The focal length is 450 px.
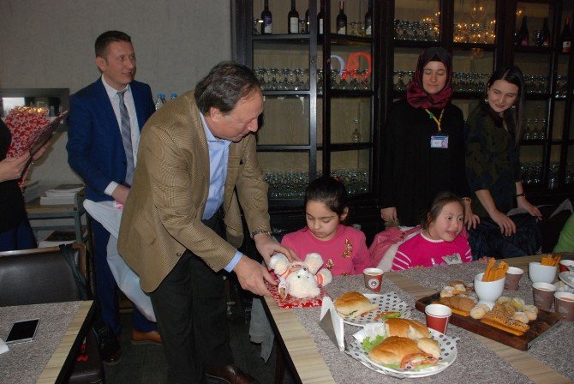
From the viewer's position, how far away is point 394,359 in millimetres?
1058

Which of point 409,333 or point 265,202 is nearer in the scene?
point 409,333

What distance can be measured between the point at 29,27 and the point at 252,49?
179 centimetres

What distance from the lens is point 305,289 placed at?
1.43 metres

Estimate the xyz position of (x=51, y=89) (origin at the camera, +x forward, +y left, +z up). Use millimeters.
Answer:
(3455, 1822, 793)

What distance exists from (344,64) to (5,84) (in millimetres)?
2581

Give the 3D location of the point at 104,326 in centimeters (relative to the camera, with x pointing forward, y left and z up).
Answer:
(246, 101, -74)

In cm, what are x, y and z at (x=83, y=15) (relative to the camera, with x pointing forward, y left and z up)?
(342, 156, 136)

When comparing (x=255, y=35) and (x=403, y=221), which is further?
(x=255, y=35)

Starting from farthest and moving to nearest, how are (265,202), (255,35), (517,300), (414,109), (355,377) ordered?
(255,35) > (414,109) > (265,202) > (517,300) > (355,377)

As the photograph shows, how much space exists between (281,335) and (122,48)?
1.88 metres

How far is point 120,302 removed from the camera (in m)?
3.10

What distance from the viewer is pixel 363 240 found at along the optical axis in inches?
82.8

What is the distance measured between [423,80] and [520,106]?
589mm

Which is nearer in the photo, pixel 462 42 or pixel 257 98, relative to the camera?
pixel 257 98

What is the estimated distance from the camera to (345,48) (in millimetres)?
3268

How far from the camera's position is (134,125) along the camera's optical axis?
2.60 m

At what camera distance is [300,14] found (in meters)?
3.27

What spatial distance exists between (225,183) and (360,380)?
1.09 metres

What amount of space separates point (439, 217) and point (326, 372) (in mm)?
1167

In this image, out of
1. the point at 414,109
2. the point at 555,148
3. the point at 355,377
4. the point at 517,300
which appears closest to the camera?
the point at 355,377

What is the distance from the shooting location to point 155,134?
61.4 inches

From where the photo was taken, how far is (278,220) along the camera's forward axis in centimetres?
320
